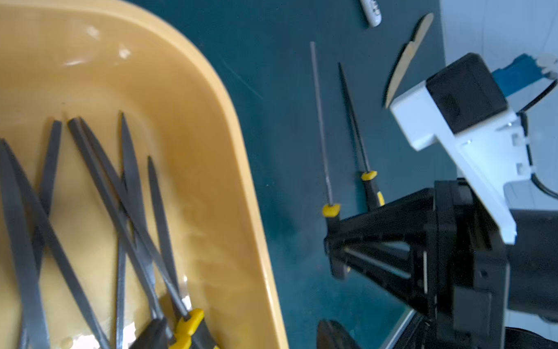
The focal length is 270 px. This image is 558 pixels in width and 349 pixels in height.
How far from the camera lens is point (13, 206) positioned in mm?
103

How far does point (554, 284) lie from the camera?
0.515 ft

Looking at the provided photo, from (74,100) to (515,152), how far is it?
0.227 meters

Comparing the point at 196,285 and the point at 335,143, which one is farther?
the point at 335,143

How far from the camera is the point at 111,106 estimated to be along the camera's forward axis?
0.436 ft

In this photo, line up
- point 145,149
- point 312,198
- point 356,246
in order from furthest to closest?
point 312,198 > point 356,246 > point 145,149

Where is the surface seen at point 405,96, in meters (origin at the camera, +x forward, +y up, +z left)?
(0.165, 0.041, -0.070)

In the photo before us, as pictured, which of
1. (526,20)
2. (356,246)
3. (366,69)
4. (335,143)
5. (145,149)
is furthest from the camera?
(526,20)

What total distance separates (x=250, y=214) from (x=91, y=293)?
0.089 m

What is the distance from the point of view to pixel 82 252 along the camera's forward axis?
0.122m

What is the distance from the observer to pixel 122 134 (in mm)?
135

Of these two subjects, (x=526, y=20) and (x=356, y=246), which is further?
(x=526, y=20)

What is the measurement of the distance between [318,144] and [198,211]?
5.77 inches

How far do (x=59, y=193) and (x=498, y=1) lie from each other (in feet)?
2.066

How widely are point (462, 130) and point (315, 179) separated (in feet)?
0.392

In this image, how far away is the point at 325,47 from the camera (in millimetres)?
271

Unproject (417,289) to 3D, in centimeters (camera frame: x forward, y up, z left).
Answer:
(18.3, -6.8, -8.6)

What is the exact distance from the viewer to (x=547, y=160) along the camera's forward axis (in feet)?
1.637

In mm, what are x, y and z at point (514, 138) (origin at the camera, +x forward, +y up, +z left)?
(161, 17, -123)

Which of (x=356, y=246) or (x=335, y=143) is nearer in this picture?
(x=356, y=246)

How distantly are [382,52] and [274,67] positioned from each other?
0.619ft

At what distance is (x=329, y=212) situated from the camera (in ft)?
0.754

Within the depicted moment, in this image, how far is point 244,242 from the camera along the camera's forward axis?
124 millimetres
